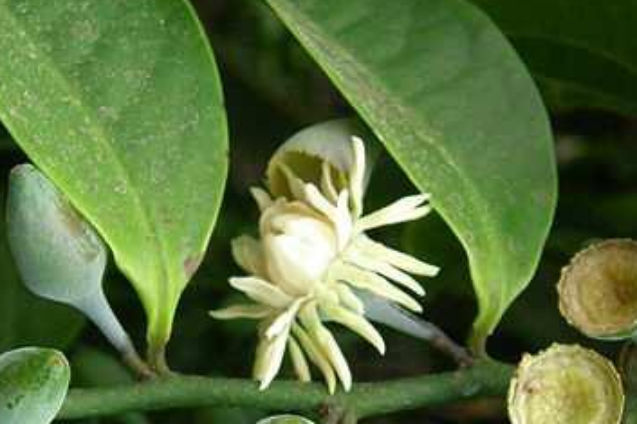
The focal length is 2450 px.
The depth at the cup-shaped seed capsule seen at <565, 401> is 0.236m.
Seen from the camera, the glossy green leaf seen at <390, 65> lies at a depth of 0.252m.
The distance from the camera to the unopened flower bud seen at <60, 251> is 0.231m.
